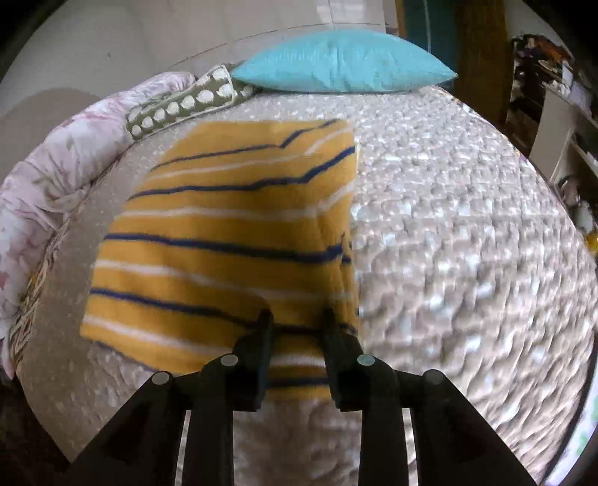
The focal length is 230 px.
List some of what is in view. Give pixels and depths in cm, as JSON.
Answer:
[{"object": "folded yellow striped garment", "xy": [232, 239], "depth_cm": 11.7}]

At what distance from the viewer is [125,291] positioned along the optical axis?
11.5cm

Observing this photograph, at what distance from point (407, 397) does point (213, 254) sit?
11.0cm

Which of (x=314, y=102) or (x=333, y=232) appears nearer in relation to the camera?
(x=333, y=232)

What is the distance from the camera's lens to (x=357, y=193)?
0.191 m

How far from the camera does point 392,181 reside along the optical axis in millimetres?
194

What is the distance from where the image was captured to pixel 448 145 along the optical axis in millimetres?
215

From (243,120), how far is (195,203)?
32.8 cm

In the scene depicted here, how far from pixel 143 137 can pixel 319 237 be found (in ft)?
2.264

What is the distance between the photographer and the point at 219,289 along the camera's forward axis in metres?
0.110

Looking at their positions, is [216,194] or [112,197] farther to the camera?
[112,197]

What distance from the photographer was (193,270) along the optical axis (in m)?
0.115

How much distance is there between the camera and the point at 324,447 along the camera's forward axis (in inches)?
3.58

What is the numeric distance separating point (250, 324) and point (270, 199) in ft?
0.213

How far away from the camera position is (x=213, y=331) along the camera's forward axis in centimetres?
10.4

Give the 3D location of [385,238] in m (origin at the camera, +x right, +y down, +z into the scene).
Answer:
(0.066, -0.014, 0.159)

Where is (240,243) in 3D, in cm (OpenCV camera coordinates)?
(-2.8, -0.7, 11.6)

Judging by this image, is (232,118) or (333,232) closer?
(333,232)
